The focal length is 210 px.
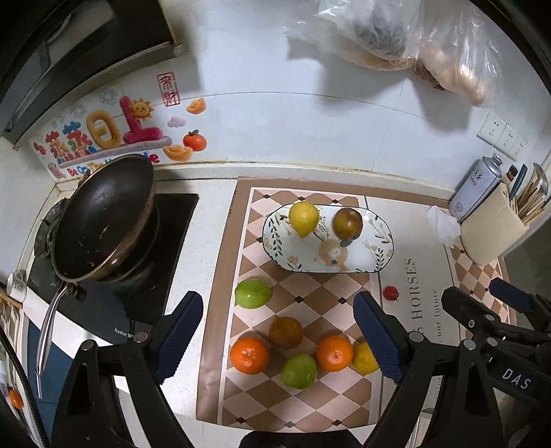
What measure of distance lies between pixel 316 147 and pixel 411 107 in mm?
238

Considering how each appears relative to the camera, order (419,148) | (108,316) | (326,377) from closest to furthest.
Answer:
(326,377), (108,316), (419,148)

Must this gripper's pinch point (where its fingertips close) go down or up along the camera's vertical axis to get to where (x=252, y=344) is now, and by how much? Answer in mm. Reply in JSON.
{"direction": "down", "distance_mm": 132}

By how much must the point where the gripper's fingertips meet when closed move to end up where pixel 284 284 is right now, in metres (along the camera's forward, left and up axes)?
(0.254, -0.014, -0.058)

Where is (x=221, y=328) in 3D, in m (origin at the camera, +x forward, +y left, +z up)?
(0.338, 0.098, -0.166)

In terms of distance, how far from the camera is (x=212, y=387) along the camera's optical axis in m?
0.280

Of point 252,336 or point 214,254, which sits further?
point 214,254

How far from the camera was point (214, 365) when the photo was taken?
302 mm

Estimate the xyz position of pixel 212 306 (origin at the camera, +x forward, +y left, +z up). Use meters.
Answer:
(0.359, 0.117, -0.132)

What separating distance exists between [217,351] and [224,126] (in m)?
0.447

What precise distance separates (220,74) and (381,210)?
470mm

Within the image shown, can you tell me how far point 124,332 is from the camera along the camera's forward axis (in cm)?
31.1

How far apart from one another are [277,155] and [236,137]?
4.12 inches

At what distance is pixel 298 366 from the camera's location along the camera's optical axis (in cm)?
26.8

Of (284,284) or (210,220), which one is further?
(210,220)

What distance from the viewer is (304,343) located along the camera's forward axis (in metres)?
0.327

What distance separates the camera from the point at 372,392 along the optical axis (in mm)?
269

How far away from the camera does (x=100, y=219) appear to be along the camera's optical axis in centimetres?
37.9

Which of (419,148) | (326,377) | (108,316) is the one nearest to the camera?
(326,377)

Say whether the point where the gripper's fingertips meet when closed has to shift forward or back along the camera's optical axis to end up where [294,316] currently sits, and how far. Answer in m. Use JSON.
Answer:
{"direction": "forward", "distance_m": 0.222}

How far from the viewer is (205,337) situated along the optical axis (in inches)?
12.92

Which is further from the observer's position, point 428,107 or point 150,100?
point 150,100

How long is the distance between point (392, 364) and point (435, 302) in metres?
0.428

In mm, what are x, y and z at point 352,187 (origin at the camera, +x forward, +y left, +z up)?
(512, -194, 120)

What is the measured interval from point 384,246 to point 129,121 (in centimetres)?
66.0

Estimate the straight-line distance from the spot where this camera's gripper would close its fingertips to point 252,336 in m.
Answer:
0.251

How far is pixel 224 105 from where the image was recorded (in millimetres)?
362
